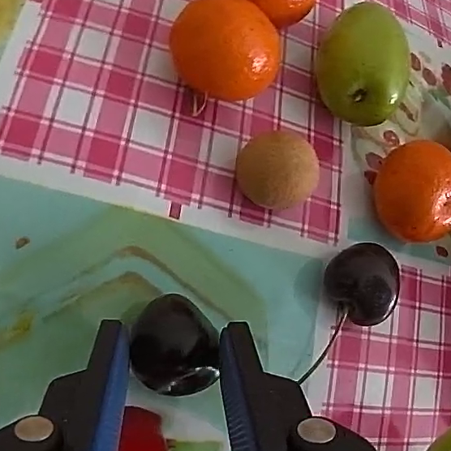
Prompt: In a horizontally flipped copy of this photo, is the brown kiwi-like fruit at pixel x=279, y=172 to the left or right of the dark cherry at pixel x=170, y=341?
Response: Left.

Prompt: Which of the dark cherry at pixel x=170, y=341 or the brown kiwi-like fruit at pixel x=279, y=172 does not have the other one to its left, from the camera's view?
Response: The dark cherry.

